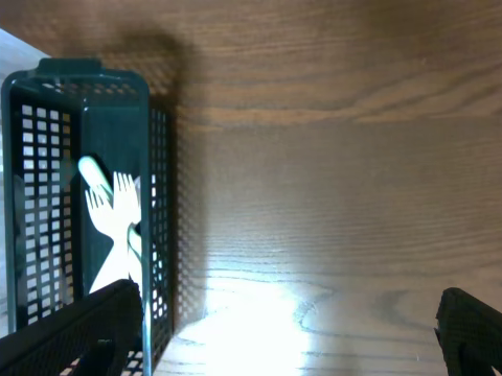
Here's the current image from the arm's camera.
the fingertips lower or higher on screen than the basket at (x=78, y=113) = lower
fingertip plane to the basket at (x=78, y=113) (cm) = 29.0
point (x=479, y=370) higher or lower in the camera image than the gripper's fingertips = lower
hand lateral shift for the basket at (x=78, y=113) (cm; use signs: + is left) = 22.6
